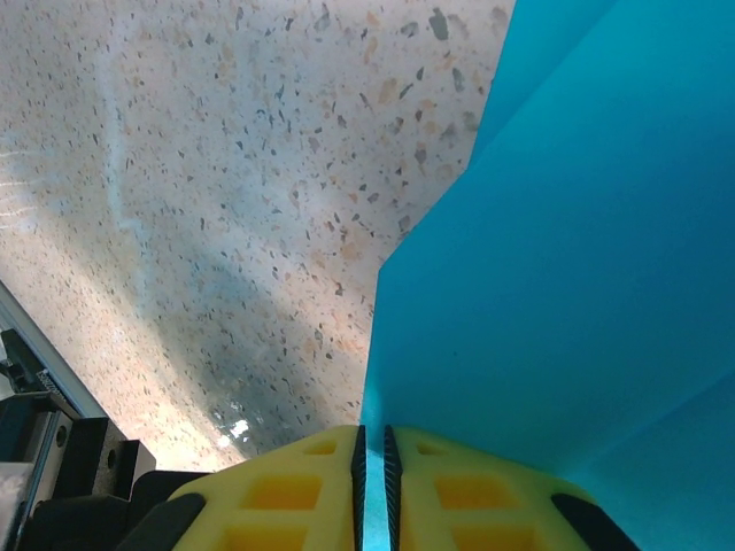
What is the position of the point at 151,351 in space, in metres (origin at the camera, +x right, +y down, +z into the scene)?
(-0.101, 0.033, 0.207)

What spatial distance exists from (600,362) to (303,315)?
0.256 ft

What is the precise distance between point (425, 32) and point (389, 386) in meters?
0.066

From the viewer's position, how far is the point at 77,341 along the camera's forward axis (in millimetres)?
286

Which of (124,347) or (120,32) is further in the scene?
(124,347)

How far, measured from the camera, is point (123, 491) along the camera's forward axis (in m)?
0.152

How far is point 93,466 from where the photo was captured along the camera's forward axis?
0.136m

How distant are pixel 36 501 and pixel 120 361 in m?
0.133

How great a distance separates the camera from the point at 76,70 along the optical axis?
0.167 metres

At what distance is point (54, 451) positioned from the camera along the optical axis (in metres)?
0.129

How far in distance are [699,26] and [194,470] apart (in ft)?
0.797

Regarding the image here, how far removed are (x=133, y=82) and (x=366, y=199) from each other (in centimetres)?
10.0

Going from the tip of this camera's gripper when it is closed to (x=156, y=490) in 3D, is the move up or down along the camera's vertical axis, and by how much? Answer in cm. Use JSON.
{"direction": "down", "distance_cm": 2.1}

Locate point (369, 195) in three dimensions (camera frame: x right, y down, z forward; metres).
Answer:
(0.000, -0.018, 0.096)

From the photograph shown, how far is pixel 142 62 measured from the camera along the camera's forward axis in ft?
0.447

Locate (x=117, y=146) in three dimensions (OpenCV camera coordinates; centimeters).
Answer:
(-9.3, -4.9, 16.4)

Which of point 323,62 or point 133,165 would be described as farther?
point 133,165

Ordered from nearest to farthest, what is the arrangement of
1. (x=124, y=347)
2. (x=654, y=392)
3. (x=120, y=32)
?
1. (x=654, y=392)
2. (x=120, y=32)
3. (x=124, y=347)

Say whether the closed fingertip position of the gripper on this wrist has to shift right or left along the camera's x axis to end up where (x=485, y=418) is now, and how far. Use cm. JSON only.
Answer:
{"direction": "right", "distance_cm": 1.9}

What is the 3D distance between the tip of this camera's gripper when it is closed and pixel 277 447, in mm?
77

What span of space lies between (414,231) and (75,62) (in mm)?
161

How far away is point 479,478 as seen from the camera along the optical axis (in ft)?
0.224

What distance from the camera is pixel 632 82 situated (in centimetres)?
5.6

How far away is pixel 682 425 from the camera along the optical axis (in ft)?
0.203

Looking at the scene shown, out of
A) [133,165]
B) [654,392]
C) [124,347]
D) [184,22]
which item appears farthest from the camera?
[124,347]

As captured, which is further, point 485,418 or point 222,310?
point 222,310

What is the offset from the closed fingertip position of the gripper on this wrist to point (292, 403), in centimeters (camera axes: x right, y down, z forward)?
(-2.6, 0.4, 4.9)
